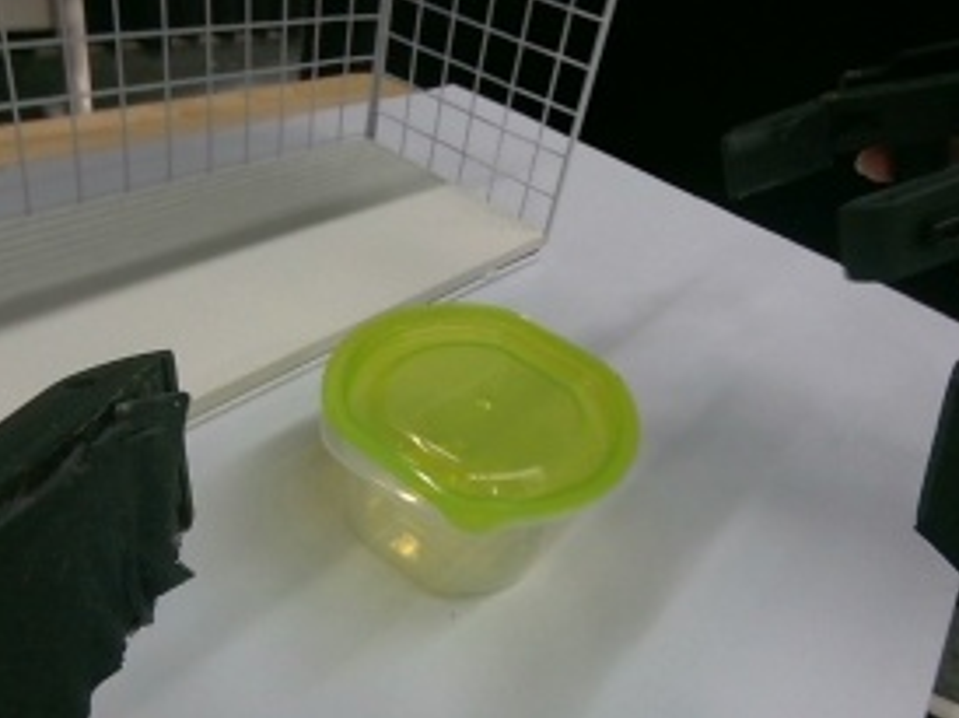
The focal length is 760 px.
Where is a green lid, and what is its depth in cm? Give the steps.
Position in the image: (474, 404)
Endpoints: (365, 327), (599, 494)
Size in pixels = √((599 − 365)² + (494 − 327)²) = 287 px
Physical size ≈ 9.9 cm
Distance = focal length × physical size ÷ size in pixels = 760 × 9.9 ÷ 287 = 26.2 cm
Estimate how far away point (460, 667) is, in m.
0.24
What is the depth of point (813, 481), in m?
0.35
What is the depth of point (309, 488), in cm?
28.7
